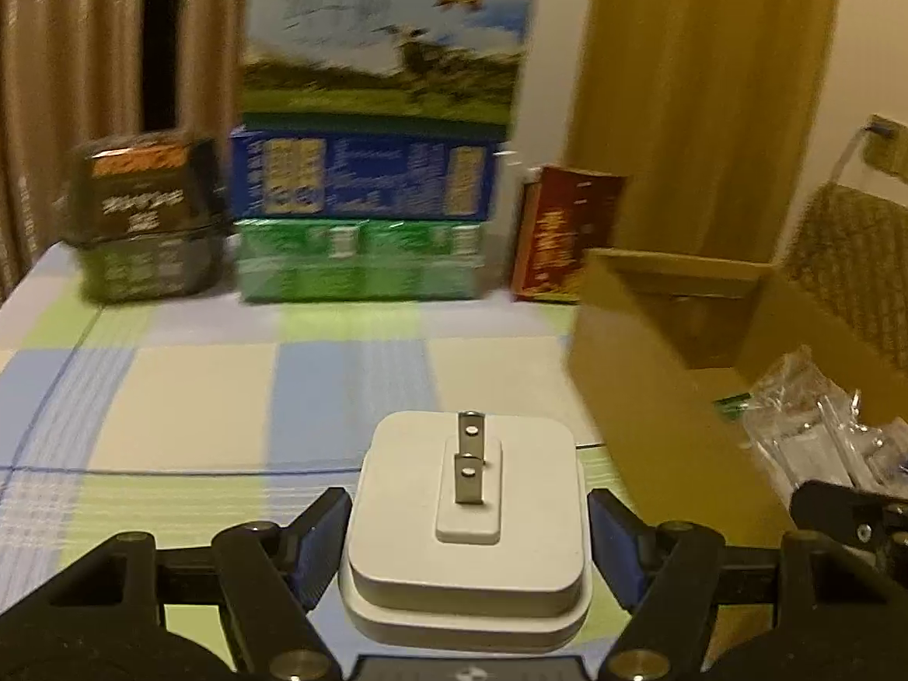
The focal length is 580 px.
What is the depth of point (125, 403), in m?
0.431
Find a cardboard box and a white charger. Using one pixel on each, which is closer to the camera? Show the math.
Cardboard box: at (695, 336), depth: about 56.0 cm
White charger: at (466, 550), depth: about 12.0 cm
Comparison: 12.0 < 56.0
Closer: white charger
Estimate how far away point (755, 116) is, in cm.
84.5
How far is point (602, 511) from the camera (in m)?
0.127
